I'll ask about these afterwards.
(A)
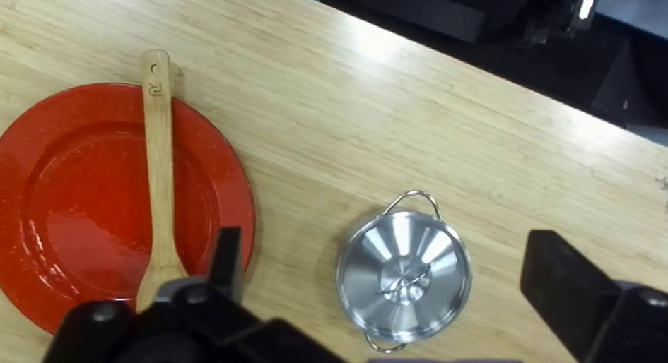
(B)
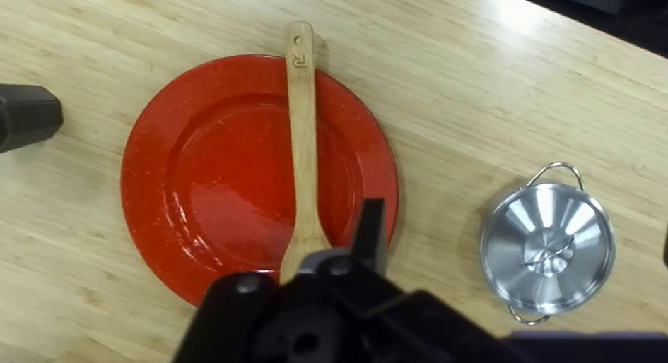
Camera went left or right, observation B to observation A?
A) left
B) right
B
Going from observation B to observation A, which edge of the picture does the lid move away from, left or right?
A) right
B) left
A
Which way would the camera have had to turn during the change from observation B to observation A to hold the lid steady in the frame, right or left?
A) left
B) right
A
